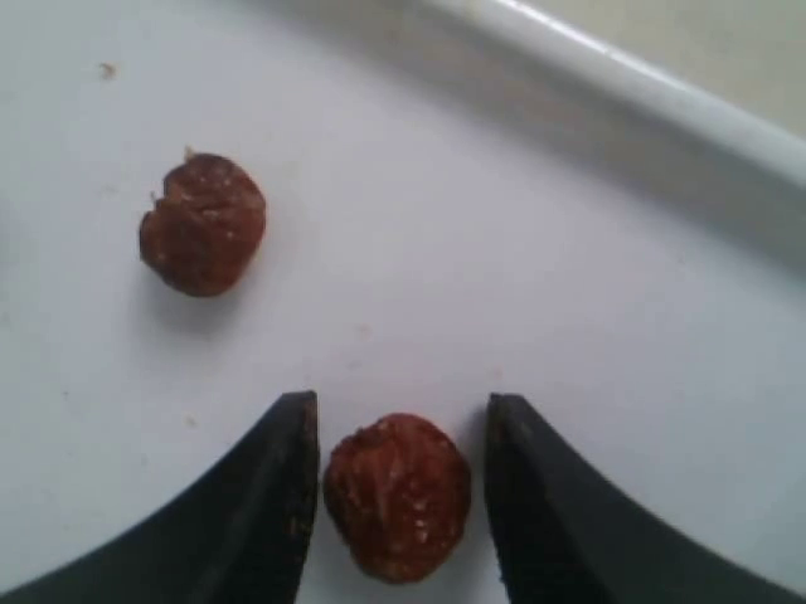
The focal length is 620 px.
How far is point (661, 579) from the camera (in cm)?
6.3
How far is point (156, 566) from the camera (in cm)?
6.4
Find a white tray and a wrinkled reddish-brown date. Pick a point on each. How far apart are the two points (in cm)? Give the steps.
White tray: at (516, 210), depth: about 11.5 cm
Wrinkled reddish-brown date: at (203, 232), depth: about 10.1 cm
Difference in the image plane: about 5.4 cm
Depth difference = 11.5 - 10.1 = 1.4 cm
Straight-line distance = sqrt(difference in the image plane^2 + depth difference^2) = sqrt(5.4^2 + 1.4^2) = 5.6 cm
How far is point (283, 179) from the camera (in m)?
0.118
